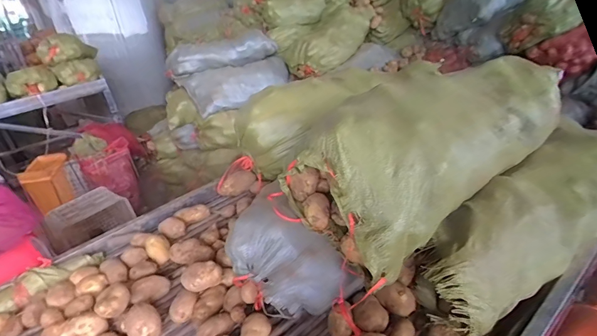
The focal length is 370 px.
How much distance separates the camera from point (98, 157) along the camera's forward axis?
7.293 feet

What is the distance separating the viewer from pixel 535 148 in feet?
2.53

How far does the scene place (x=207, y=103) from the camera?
2025 mm

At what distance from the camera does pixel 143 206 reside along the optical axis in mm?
2423

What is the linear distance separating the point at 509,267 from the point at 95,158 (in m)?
2.25

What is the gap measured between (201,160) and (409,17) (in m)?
1.40

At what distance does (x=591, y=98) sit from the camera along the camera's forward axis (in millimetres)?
1466

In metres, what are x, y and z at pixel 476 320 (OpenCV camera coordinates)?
(0.301, 0.257, 0.623)

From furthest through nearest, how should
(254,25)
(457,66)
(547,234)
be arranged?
(254,25), (457,66), (547,234)

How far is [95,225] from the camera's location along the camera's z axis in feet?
6.68

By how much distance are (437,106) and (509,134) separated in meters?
0.15

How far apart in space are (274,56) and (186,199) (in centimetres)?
117.7

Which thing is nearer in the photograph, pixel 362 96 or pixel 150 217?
pixel 362 96

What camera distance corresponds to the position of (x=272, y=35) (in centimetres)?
215.8

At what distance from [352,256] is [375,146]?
8.41 inches

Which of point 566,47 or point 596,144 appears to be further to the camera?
point 566,47

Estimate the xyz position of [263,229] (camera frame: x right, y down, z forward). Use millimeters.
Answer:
(-71, 126, 752)

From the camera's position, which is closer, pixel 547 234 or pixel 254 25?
pixel 547 234

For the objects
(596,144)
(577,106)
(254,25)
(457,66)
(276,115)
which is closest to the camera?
(596,144)

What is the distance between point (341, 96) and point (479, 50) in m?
0.81

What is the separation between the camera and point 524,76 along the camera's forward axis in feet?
2.52

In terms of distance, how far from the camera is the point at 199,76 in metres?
2.08

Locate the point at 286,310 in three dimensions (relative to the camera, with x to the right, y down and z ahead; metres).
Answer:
(-0.023, 0.278, 0.719)
